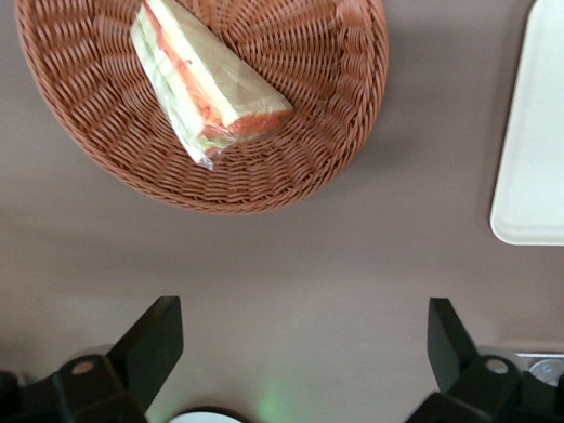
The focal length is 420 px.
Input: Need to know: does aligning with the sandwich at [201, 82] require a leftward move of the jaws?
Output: yes
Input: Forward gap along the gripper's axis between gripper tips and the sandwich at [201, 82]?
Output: 14.9cm.
